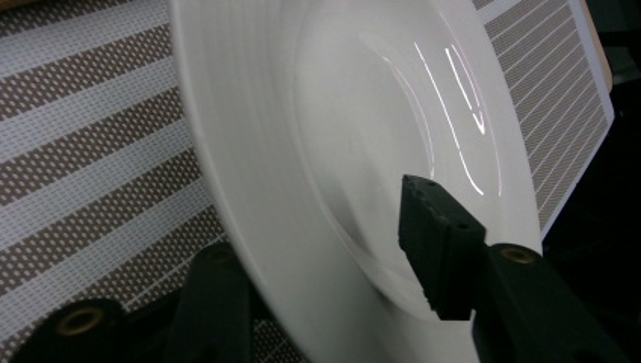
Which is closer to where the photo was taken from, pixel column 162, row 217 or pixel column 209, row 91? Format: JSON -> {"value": "pixel column 209, row 91"}
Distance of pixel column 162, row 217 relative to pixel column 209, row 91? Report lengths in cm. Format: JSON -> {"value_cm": 7.1}
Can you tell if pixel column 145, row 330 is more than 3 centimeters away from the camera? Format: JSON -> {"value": true}
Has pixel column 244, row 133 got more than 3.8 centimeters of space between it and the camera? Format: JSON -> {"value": true}
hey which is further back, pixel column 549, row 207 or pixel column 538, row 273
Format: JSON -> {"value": "pixel column 549, row 207"}
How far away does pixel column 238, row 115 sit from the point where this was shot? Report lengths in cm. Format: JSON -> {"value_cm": 6.6}
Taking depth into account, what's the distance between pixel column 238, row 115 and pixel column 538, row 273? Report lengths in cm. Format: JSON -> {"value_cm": 6.8}
